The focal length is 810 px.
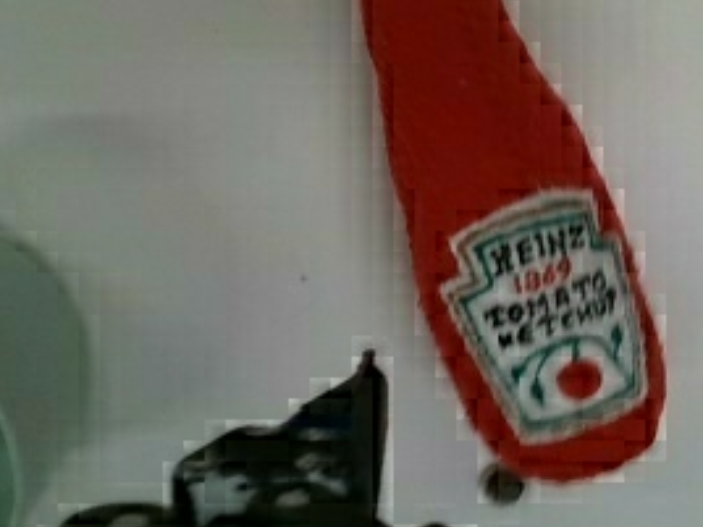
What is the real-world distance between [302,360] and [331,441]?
0.162 m

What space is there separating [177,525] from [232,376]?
0.615ft

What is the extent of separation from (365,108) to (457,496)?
13.6cm

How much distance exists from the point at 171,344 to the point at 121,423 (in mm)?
32

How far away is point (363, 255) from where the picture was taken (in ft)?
0.922

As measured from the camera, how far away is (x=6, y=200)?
28.6 centimetres

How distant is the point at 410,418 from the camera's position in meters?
0.280

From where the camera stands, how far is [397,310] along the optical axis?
281mm

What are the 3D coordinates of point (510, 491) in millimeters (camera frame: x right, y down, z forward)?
(54, 77, 274)

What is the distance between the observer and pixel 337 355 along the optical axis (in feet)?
0.928

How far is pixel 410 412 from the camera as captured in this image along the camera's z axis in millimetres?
280

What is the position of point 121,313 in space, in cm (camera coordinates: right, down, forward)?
(-7.9, 1.7, 28.7)

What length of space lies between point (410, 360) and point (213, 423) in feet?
0.235

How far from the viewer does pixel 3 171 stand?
28.5 centimetres

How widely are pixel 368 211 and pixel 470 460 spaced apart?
0.303 ft

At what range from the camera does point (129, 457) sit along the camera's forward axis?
29.1 cm

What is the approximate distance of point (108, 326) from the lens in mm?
287

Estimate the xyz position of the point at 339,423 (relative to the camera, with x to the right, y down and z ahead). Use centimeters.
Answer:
(-0.2, 2.5, 12.9)
